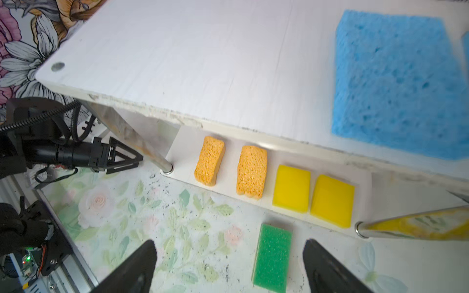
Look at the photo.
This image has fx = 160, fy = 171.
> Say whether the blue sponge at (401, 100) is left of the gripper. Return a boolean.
false
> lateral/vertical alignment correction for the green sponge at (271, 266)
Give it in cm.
9.0 centimeters to the right, 26.6 centimeters down
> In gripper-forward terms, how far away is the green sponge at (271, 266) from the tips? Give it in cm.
15.0 centimeters
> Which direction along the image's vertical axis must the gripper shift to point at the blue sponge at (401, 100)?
up
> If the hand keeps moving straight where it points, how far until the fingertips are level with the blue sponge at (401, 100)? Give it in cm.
5.0 centimeters
